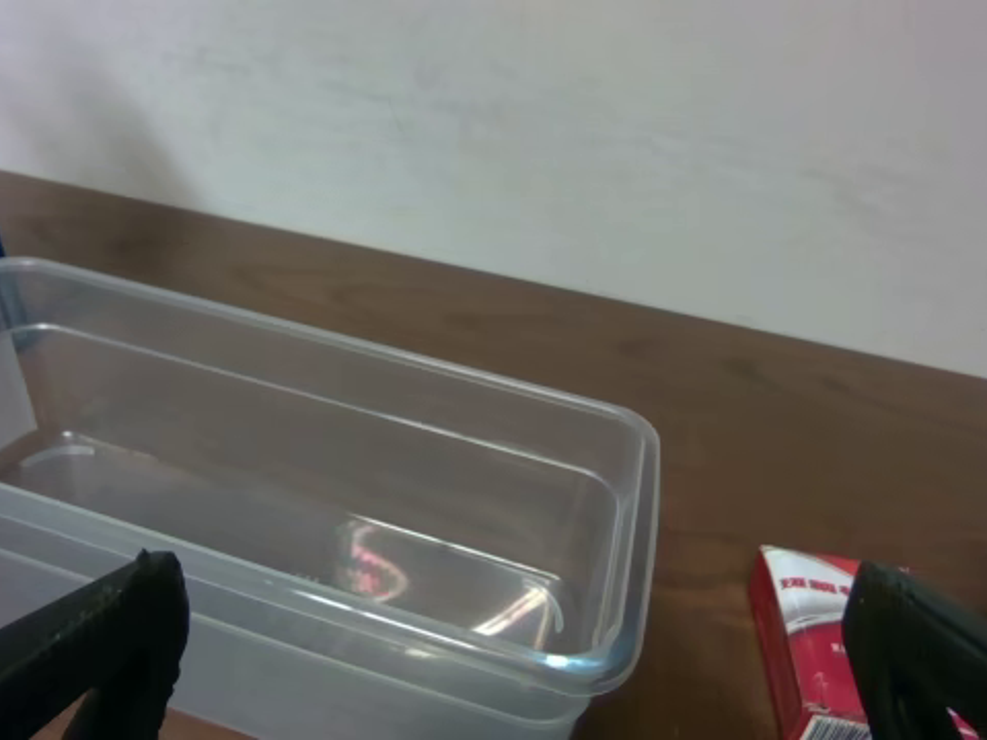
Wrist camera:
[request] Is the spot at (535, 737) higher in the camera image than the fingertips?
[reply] no
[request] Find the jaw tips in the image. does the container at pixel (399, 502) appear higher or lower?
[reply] higher
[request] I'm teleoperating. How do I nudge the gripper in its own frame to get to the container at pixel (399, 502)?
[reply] left 60mm / down 133mm / forward 209mm
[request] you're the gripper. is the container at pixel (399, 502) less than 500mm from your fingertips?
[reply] yes
